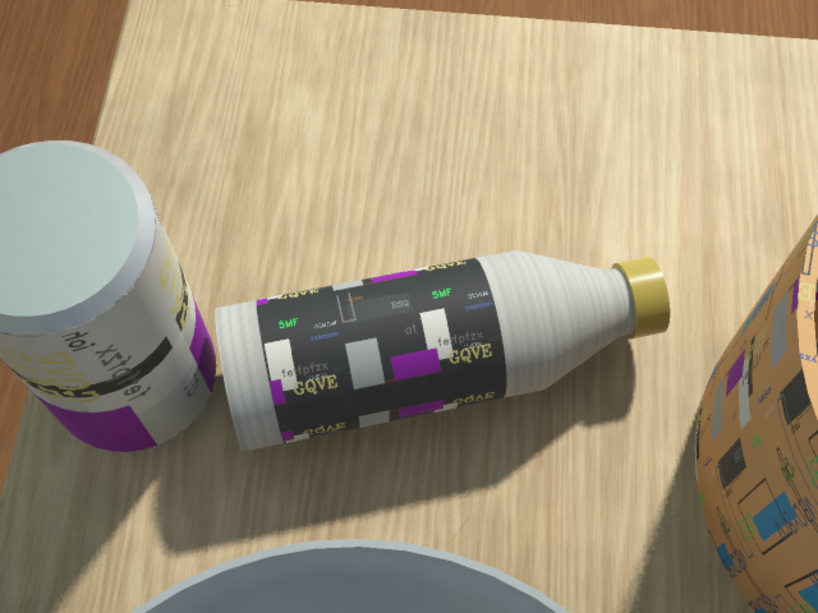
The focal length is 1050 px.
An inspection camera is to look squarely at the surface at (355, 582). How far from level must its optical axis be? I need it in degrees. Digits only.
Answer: 50
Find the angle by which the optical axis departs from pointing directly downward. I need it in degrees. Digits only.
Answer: 25
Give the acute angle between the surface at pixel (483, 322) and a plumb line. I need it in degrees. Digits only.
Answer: 73
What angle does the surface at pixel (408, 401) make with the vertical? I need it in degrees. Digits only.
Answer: 18
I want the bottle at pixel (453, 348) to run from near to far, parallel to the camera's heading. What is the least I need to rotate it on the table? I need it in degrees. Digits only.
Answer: 77
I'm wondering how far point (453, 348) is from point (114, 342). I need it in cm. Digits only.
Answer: 12
